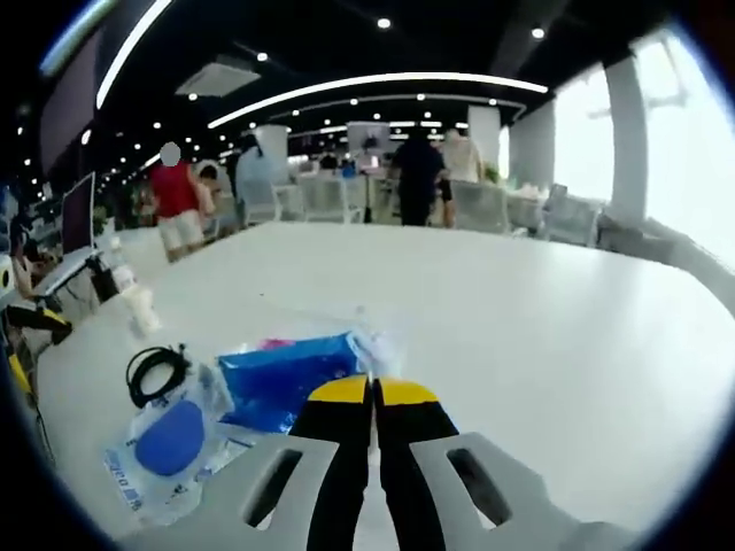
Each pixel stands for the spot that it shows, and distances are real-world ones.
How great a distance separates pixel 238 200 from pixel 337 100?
11.319ft

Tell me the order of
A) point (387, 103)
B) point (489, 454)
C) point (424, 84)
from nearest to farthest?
point (489, 454)
point (424, 84)
point (387, 103)

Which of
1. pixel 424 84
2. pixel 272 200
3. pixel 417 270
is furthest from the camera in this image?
pixel 424 84

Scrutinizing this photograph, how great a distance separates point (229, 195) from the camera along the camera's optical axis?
2412mm

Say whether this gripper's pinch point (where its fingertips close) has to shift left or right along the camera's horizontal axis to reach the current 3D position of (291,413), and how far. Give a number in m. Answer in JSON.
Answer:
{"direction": "left", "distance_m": 0.062}

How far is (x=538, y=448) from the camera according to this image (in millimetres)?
140

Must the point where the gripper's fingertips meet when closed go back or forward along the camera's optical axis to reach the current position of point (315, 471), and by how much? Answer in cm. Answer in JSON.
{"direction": "back", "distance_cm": 8.4}

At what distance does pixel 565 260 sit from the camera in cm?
56.5

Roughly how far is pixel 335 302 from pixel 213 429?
28.5cm

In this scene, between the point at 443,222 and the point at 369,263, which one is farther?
the point at 443,222

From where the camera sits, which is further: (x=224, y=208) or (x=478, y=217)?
(x=224, y=208)

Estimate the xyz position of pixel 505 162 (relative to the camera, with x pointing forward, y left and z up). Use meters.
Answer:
(4.818, -3.220, 2.611)

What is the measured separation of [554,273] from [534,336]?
30.0cm

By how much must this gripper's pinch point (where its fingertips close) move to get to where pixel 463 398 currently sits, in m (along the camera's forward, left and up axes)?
(0.088, -0.084, -0.078)

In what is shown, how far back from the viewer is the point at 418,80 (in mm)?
3512

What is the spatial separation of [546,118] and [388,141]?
3.032 m

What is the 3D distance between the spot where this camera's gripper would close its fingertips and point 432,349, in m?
0.184

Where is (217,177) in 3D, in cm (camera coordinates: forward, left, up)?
(221.5, 175.1, 106.0)

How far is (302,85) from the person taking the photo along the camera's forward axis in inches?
125.73

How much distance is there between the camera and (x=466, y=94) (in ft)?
12.059

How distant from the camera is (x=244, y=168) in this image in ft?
7.719

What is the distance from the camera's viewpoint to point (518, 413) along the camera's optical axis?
0.602ft

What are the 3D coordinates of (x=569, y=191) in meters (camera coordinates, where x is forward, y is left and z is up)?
(1.687, -1.899, 0.768)

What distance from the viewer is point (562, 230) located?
167.5cm

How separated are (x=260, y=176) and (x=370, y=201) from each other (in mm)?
1441

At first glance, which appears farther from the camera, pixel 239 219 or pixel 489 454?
pixel 239 219

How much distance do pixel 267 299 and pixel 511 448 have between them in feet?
1.422
